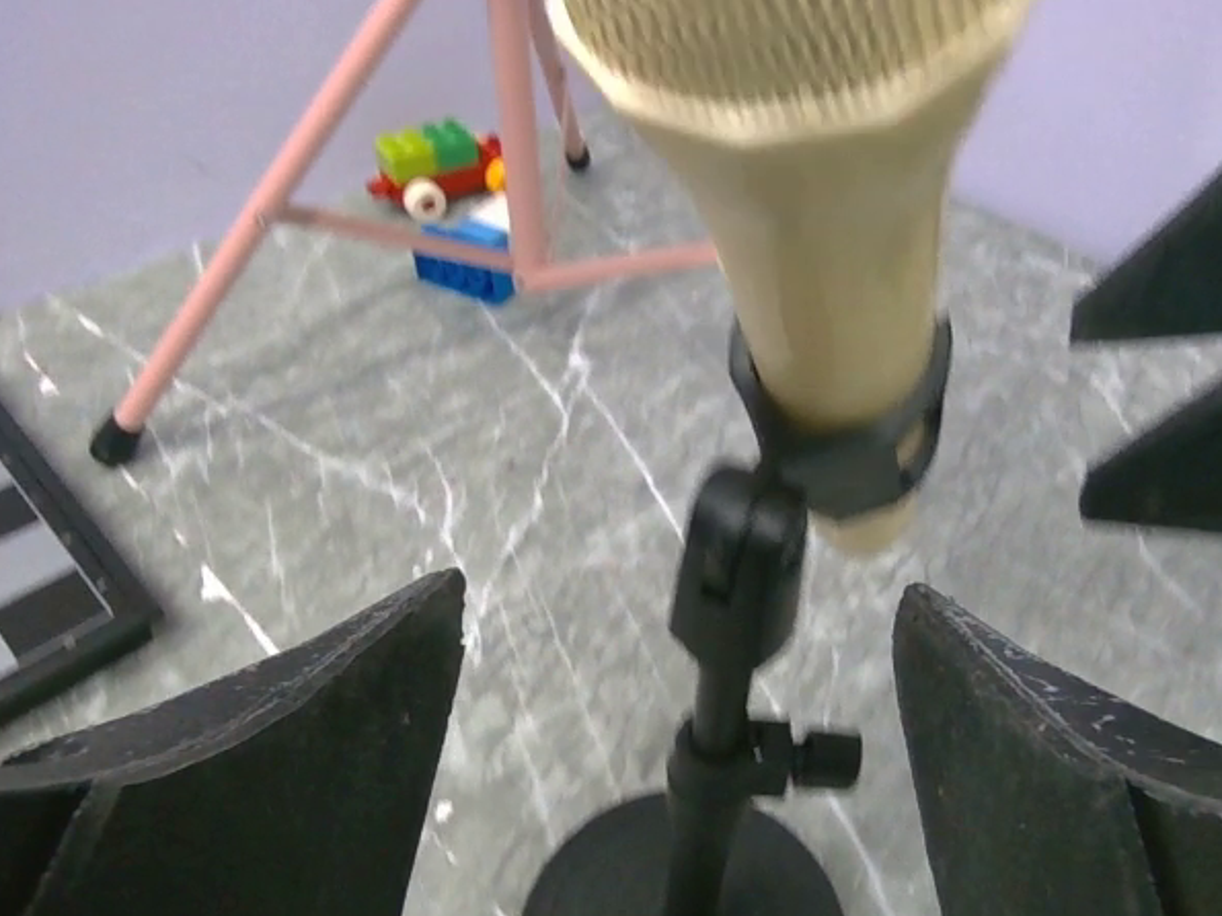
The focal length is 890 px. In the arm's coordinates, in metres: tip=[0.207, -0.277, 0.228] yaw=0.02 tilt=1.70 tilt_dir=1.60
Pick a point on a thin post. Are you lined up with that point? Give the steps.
Thin post: pixel (726, 693)
Going straight down, the gripper lands at: (678, 596)
Error right in the picture: about 0.011 m
Error up in the picture: about 0.006 m (measured parallel to the ground, though from here the point appears below the landing spot)
Picture right, in the arm's axes = (cos(yaw), sin(yaw)) = (cos(0.02), sin(0.02)) = (1.000, 0.020)
Picture up, in the arm's axes = (-sin(yaw), cos(yaw)) = (-0.020, 1.000)
Move = error right * picture right + error up * picture up = 0.011 * (1.000, 0.020) + 0.006 * (-0.020, 1.000) = (0.011, 0.006) m
Goal = tip + move = (0.207, -0.277) + (0.011, 0.006) = (0.218, -0.271) m
Distance to move = sqrt(0.011^2 + 0.006^2) = 0.013 m
Lined up (within 0.02 m)? 0.013 < 0.02, so yes
